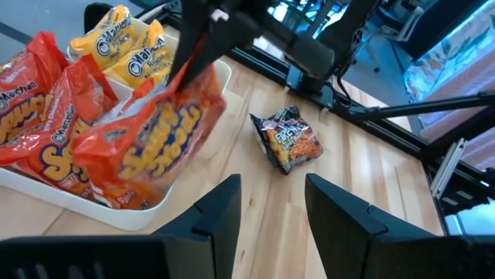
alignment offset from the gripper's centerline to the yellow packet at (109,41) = 18.8 centimetres left; 6.7 centimetres up.
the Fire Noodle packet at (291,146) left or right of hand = Right.
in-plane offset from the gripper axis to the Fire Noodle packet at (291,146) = 5.9 centimetres right; 9.9 centimetres down.
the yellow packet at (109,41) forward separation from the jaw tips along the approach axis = 24.0 centimetres.
